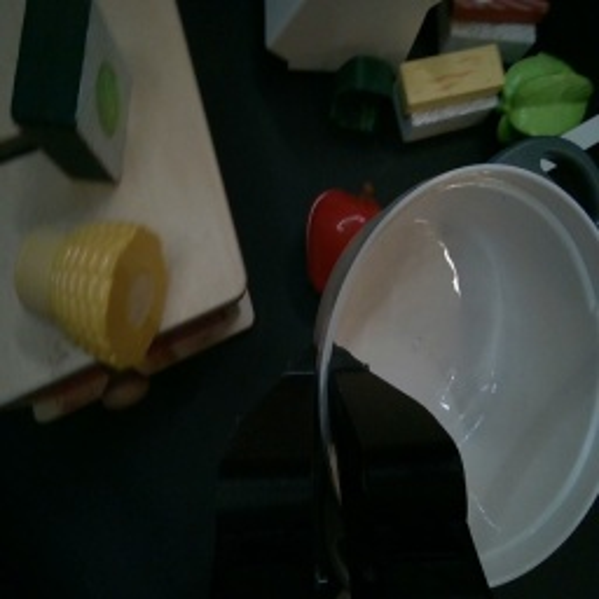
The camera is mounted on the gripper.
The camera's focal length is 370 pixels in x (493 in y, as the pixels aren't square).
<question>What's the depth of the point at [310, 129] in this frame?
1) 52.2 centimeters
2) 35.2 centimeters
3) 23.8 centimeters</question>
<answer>3) 23.8 centimeters</answer>
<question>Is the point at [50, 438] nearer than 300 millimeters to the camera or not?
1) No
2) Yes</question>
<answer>2) Yes</answer>
